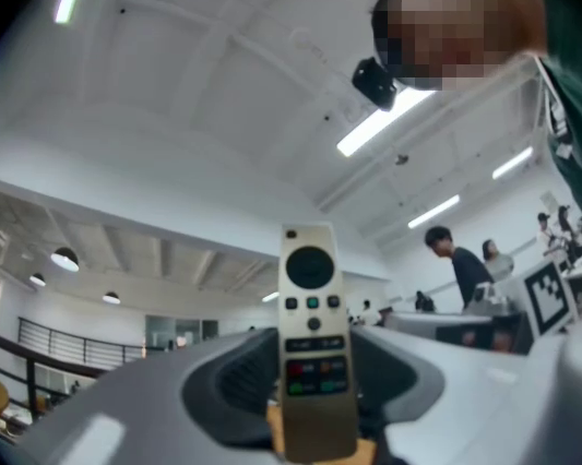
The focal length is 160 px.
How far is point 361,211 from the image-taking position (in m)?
3.61

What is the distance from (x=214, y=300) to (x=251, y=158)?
18.958 ft

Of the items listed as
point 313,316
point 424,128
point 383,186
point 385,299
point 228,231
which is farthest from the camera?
point 385,299

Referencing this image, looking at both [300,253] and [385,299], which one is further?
[385,299]

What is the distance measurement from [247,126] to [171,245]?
11.656ft

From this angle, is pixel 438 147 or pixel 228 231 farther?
pixel 438 147

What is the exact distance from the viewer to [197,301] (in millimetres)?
5628

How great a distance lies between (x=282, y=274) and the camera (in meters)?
0.11

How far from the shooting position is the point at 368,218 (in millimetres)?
3838

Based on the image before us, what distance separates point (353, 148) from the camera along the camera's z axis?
157.4 centimetres

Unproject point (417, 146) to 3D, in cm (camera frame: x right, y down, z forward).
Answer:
(207.0, -151.4, 216.2)

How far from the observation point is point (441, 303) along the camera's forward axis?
3.03 meters

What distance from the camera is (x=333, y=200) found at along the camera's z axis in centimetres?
313.9

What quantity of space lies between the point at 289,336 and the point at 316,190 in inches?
125.42

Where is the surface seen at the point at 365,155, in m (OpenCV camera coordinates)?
(1.224, -1.340, 2.522)

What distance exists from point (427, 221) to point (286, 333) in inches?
203.15

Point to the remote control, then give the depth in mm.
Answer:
[313,344], 90 mm

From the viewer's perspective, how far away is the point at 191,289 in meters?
5.70
